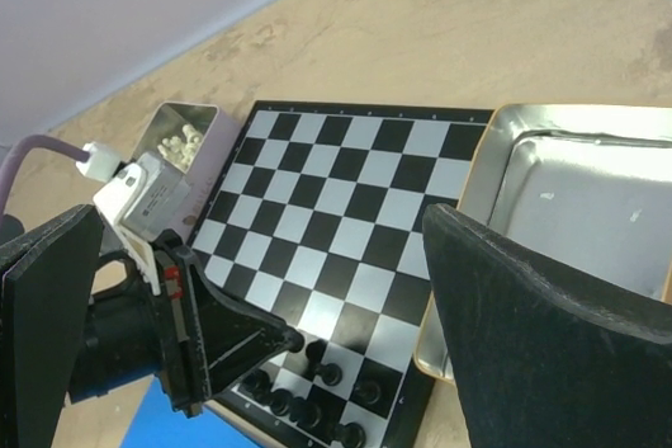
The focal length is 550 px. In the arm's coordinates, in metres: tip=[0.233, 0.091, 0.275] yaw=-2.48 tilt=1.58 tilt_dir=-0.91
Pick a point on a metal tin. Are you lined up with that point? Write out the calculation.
Metal tin: pixel (578, 183)
Where the gripper would land if lowered vertically: (529, 415)
Error right in the image ≈ 0.070 m
Error up in the image ≈ 0.136 m
Image right, in the arm's axes = (cos(yaw), sin(yaw)) = (cos(-2.48), sin(-2.48)) = (-0.789, -0.614)
Image up, in the arm's axes = (-sin(yaw), cos(yaw)) = (0.614, -0.789)
Move = error right × image right + error up × image up = 0.070 × (-0.789, -0.614) + 0.136 × (0.614, -0.789) = (0.028, -0.150) m
New position = tip + move = (0.233, 0.091) + (0.028, -0.150) = (0.261, -0.059) m
Length of the move = √(0.028² + (-0.150)²) = 0.153 m
Lined up (within 0.02 m)? 0.153 ≥ 0.02, so no
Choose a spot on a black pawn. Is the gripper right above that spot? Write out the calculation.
Black pawn: pixel (348, 430)
Where the gripper would land if lowered vertically: (529, 415)
Error right in the image ≈ -0.109 m
Error up in the image ≈ 0.005 m (measured in the arm's xy plane; from this camera angle, the point appears below the landing spot)
Image right, in the arm's axes = (cos(yaw), sin(yaw)) = (cos(-2.48), sin(-2.48)) = (-0.789, -0.614)
Image up, in the arm's axes = (-sin(yaw), cos(yaw)) = (0.614, -0.789)
Move = error right × image right + error up × image up = -0.109 × (-0.789, -0.614) + 0.005 × (0.614, -0.789) = (0.089, 0.063) m
New position = tip + move = (0.233, 0.091) + (0.089, 0.063) = (0.322, 0.154) m
Length of the move = √(0.089² + 0.063²) = 0.109 m
Lined up (within 0.02 m)? 0.109 ≥ 0.02, so no
